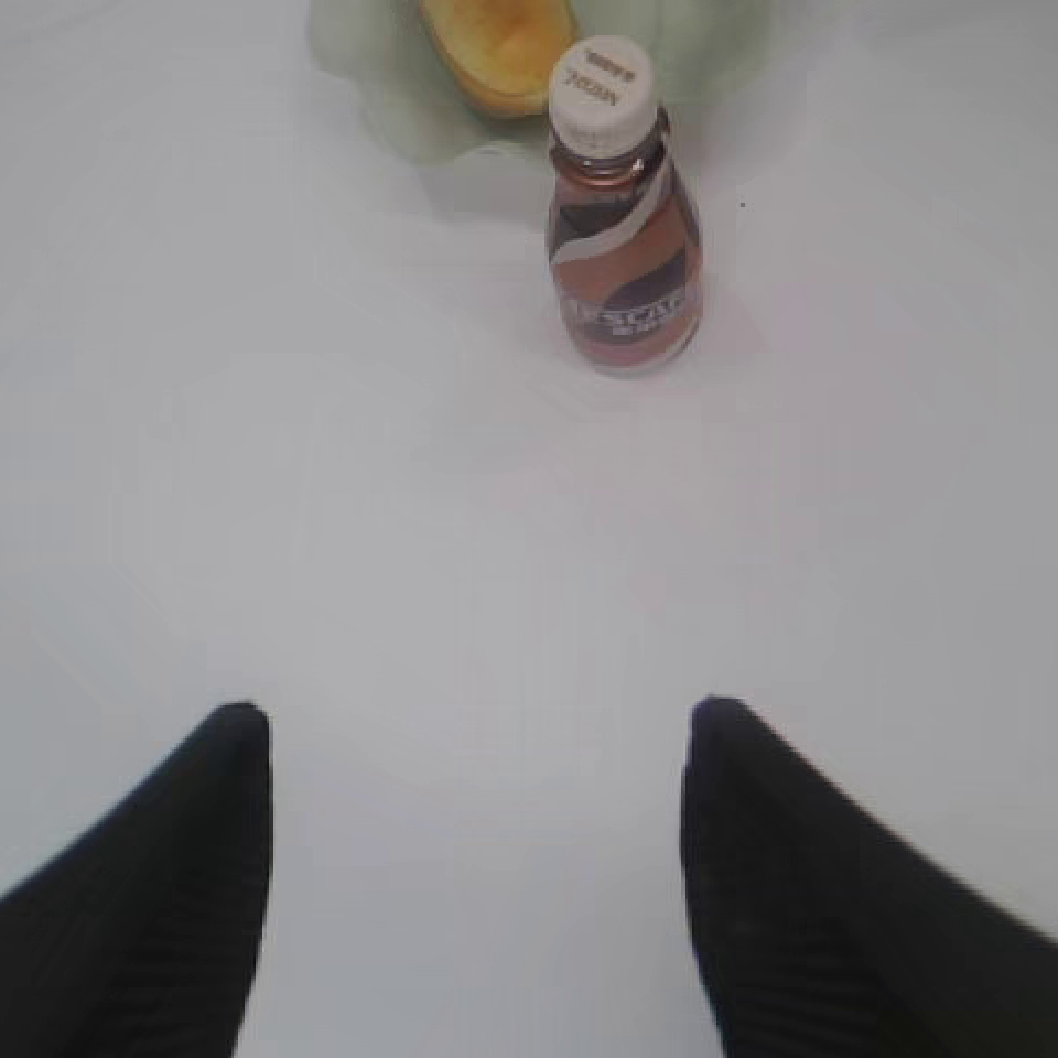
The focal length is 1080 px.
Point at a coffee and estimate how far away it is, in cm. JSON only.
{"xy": [624, 245], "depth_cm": 36.8}
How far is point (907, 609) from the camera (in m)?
0.416
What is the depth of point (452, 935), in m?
0.421
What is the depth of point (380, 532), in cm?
47.1
